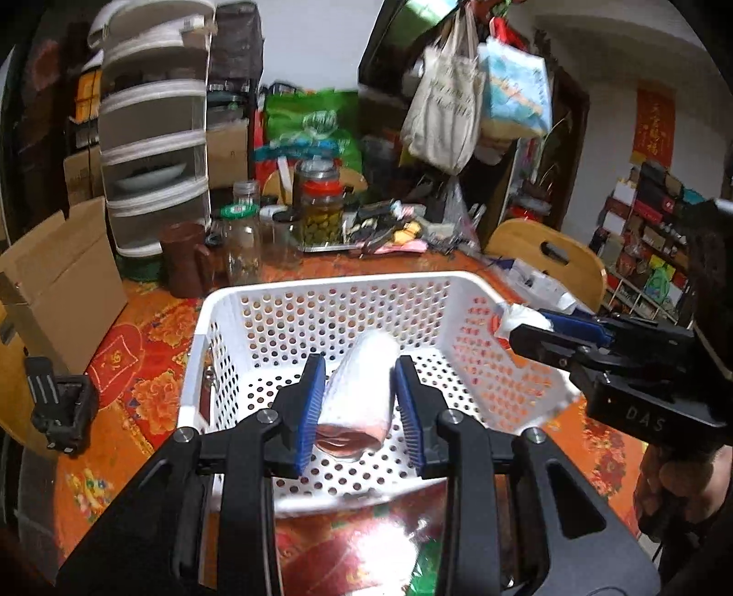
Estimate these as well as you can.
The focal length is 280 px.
Prompt: Please verify whether the lens is less than 390 mm from pixel (363, 266).
Response: no

Prompt: Between pixel (196, 163) and pixel (131, 234), how far is it in millimeters? No need to be exact.
Response: 190 mm

Prompt: Where in the image can you see a white perforated basket?
Response: (321, 287)

Prompt: Work out how far the drawer tower is from the camera's viewpoint. Answer in millimeters. No need to be exact.
Response: 365 mm

Prompt: Give the pixel coordinates of a brown mug.
Response: (186, 257)

